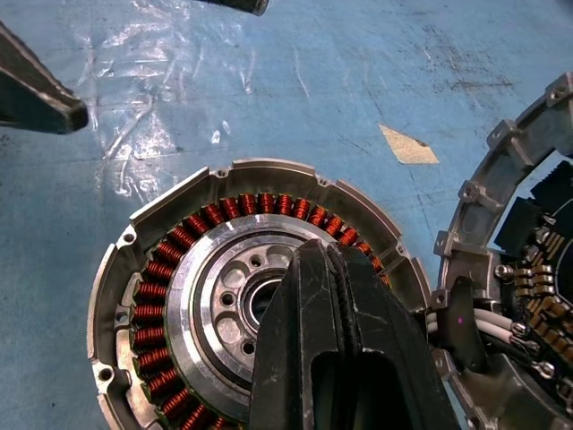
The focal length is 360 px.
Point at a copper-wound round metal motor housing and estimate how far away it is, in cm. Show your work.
Position in the image: (185, 284)
Endpoints: (96, 379), (372, 200)
Apparent size = √((372 − 96)² + (379 − 200)²) = 329 px
Real size ≈ 9.7 cm
Depth = focal length × real size / apparent size = 360 × 9.7 / 329 = 10.6 cm
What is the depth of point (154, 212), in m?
0.109
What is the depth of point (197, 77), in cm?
18.4
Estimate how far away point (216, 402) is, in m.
0.092
